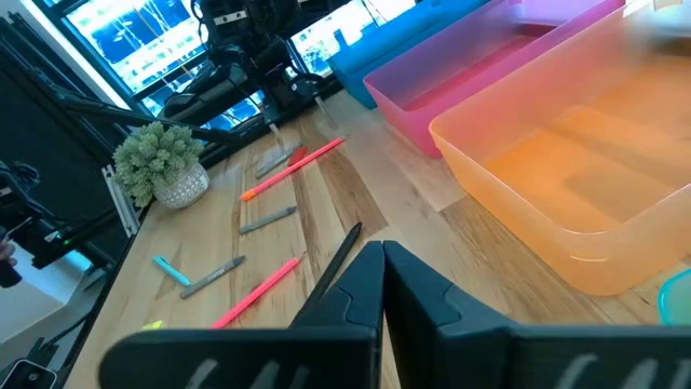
If only the right half of the picture were blacked out, would the orange bin seen at (565, 144) be mostly blacked out too?
yes
In a 1x2 grid whose cells are indexed by decreasing x, which cell contains the orange bin seen at (565, 144), column 0 or column 1?
column 0
